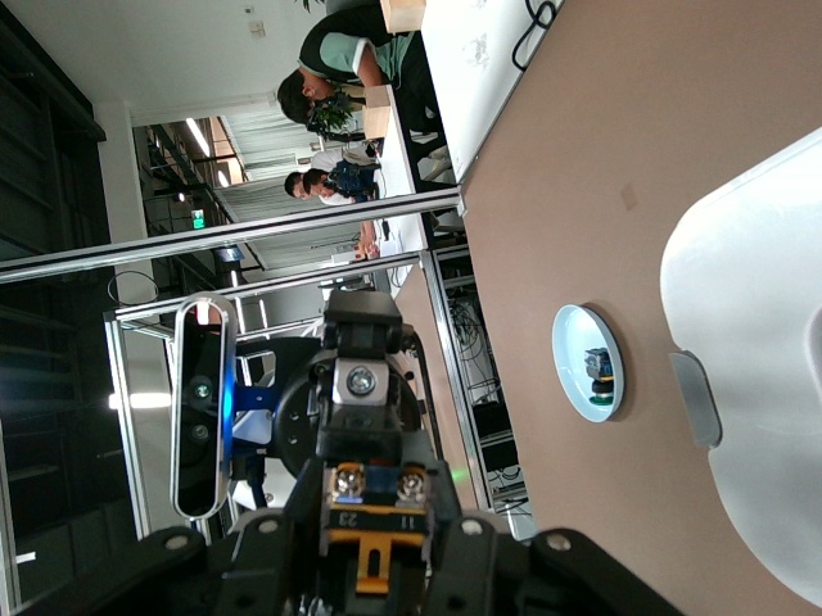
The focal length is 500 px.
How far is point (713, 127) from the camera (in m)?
0.464
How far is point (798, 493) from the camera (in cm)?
26.8
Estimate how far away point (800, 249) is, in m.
0.238
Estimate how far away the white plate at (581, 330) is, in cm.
76.4
